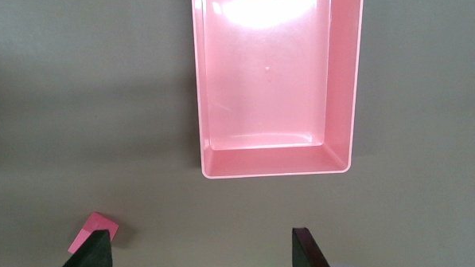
Q: Could you work out how far sideways the hand must move to line up with the pink plastic tray at x=278, y=23?
a: right 11.1 cm
b: left 11.1 cm
A: a
Q: To center the gripper's aim on the pink plastic tray at x=278, y=23, which vertical direction in the camera picture?
a: up
b: down
A: a
